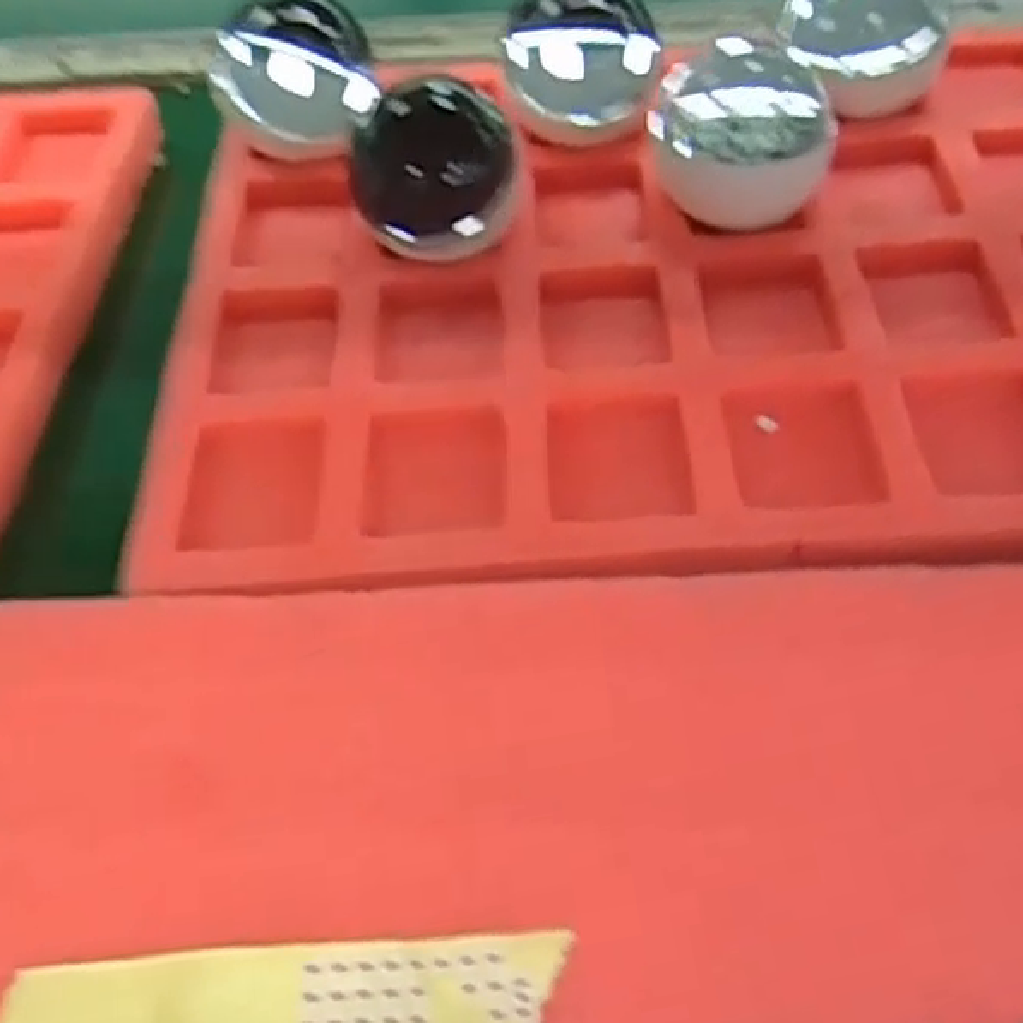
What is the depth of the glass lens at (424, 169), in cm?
48.2
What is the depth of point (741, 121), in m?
0.44
